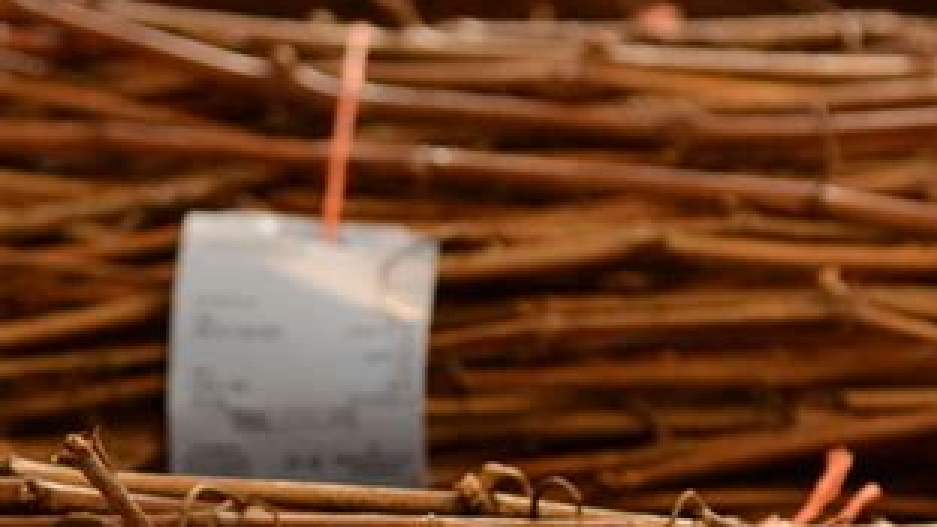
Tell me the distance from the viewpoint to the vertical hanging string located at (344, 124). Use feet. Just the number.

4.4

